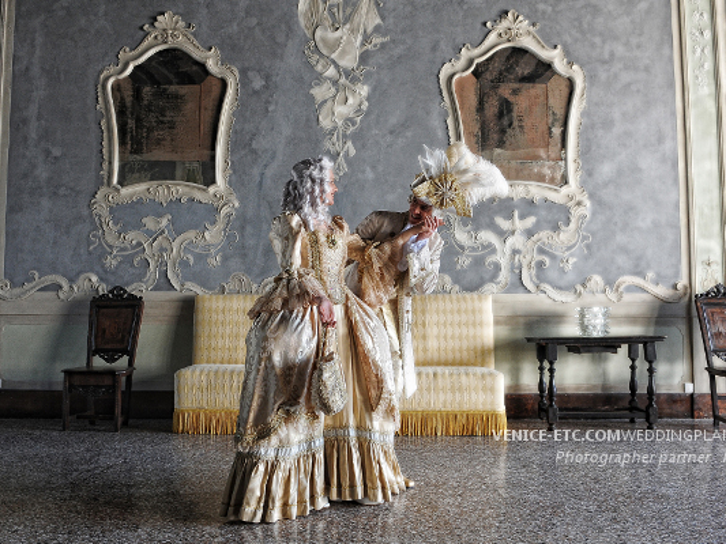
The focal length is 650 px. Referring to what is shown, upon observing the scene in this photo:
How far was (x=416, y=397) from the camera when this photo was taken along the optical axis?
4.95 metres

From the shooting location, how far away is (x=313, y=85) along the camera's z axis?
5.97 metres

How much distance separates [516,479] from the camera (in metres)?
3.42

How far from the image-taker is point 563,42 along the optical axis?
596 cm

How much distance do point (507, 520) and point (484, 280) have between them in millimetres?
3296

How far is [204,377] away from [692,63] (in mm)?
5115

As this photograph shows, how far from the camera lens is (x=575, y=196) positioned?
5.81 metres

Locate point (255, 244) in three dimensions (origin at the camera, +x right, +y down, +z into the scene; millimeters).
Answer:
(-980, -254, 5892)

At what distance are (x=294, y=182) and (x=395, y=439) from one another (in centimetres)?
252

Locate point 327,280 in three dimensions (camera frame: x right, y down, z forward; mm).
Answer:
(-158, 40, 2879)

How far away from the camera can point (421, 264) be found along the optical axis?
3043 millimetres

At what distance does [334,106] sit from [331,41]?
2.03 ft

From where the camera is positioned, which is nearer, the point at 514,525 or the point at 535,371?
the point at 514,525

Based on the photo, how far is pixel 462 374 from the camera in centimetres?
500

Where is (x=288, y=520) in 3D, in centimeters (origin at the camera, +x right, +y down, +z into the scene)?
(-31, 103, 267)

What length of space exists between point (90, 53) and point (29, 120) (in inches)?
33.3

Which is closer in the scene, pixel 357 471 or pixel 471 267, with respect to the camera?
pixel 357 471

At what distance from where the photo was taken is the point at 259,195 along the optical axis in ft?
19.5

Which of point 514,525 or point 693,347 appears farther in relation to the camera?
point 693,347

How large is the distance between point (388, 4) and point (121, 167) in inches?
114

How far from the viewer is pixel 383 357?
2.93 metres
